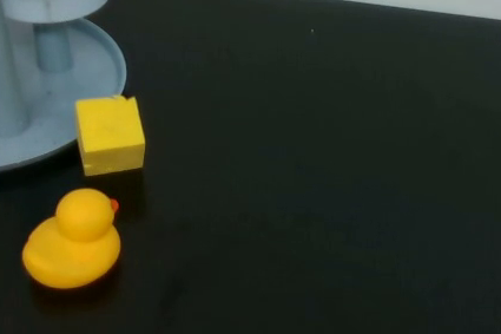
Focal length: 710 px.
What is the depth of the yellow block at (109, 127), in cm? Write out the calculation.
True size ≈ 3.9 cm
Endpoints: (105, 99), (116, 171)
Size in the image = √((116 − 105)² + (171 − 99)²) = 73 px
Depth = focal length × true size ÷ size in the image = 710 × 3.9 ÷ 73 = 37.9 cm
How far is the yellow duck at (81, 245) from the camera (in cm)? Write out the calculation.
True size ≈ 3.6 cm
Endpoints: (50, 218), (109, 270)
Size in the image = √((109 − 50)² + (270 − 218)²) = 79 px
Depth = focal length × true size ÷ size in the image = 710 × 3.6 ÷ 79 = 32.4 cm
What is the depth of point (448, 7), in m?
0.583
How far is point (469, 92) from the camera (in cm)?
50.5
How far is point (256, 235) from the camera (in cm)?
37.6
